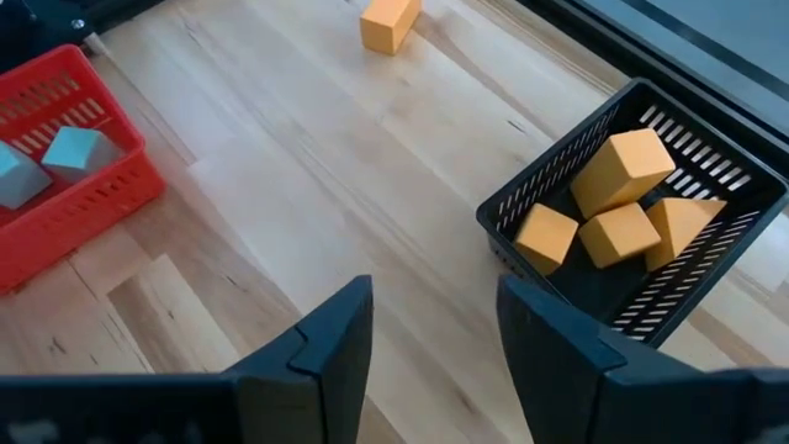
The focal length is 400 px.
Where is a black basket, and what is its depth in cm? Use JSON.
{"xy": [639, 301], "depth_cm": 25.0}
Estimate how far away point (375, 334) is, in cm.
25.3
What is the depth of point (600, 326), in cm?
7.3
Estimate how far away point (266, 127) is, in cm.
31.3
